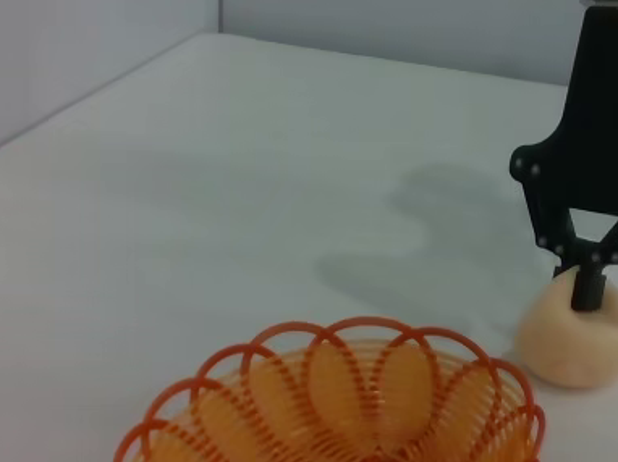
Tell me which of the spot at pixel (x=348, y=15) and the spot at pixel (x=115, y=362) is more distant from the lens.

The spot at pixel (x=348, y=15) is the farther one.

I need to know which of the spot at pixel (x=2, y=2) and the spot at pixel (x=458, y=399) is farther from the camera.

the spot at pixel (x=2, y=2)

Is it more than 1000mm from the camera to the spot at pixel (x=448, y=272)? (Y/N)

N.

Please report the distance between the lens and the spot at pixel (x=277, y=257).

The camera is 574mm from the spot at pixel (x=277, y=257).

How much is the distance from the spot at pixel (x=228, y=29) to the spot at pixel (x=277, y=257)?

Looks like 479mm.

From this vantage point, how far off is the spot at pixel (x=228, y=29)?

Looks like 997mm.

Find the real distance, not the image one, between the spot at pixel (x=348, y=15) and the spot at pixel (x=458, y=399).

I'd say 612mm.

